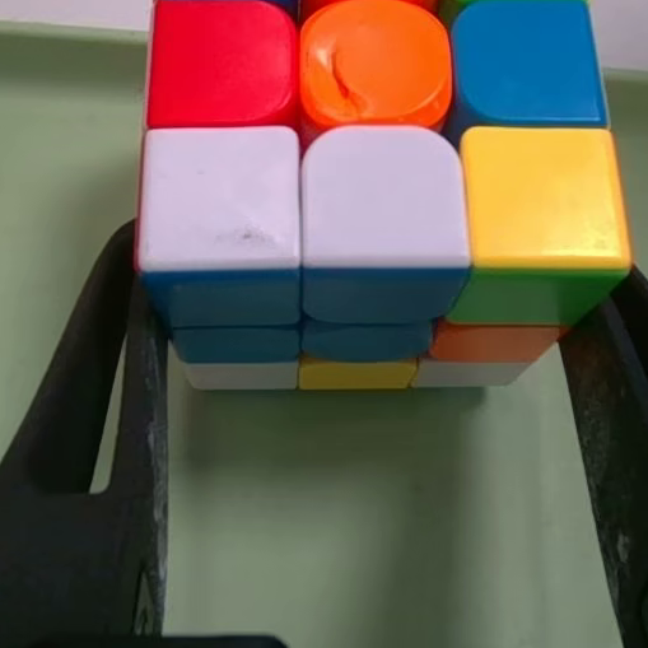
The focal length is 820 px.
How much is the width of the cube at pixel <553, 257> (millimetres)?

19

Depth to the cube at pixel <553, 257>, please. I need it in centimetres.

9.8

